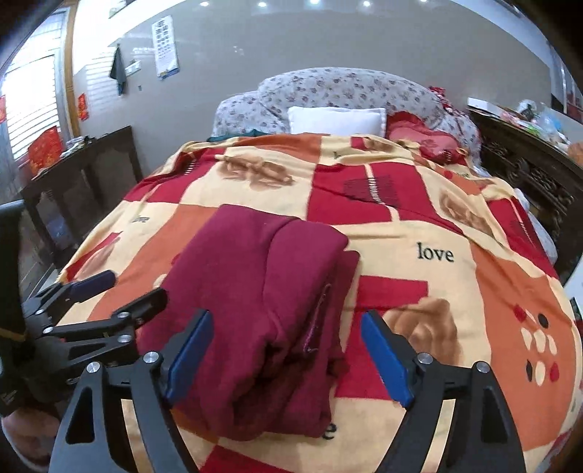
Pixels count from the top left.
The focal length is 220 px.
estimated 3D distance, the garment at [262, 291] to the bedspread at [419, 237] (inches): 9
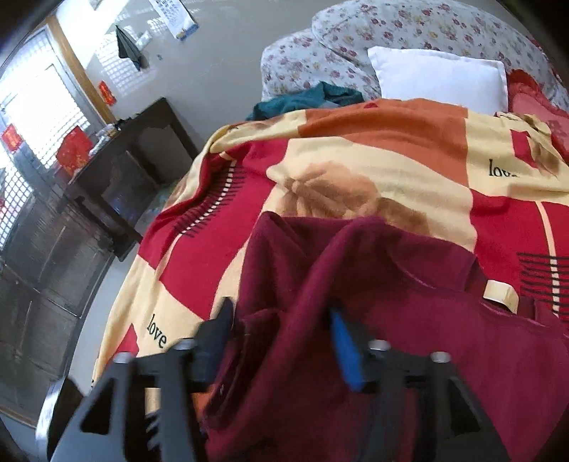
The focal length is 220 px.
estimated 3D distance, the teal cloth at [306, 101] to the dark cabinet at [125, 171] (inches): 80
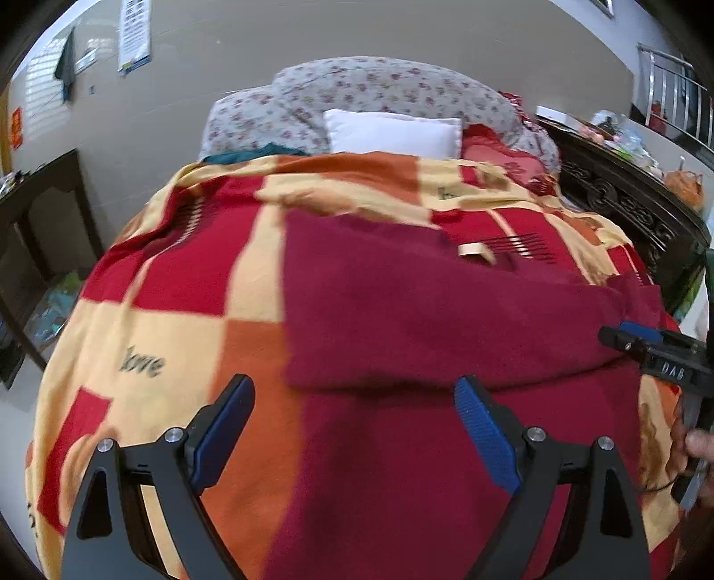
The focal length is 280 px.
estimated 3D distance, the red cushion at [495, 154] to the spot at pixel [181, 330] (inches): 37
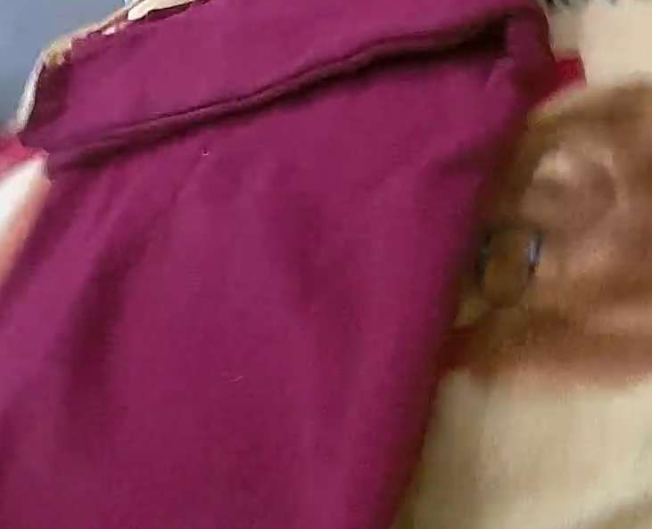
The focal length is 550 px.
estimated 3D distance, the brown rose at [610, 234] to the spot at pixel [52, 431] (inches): 8
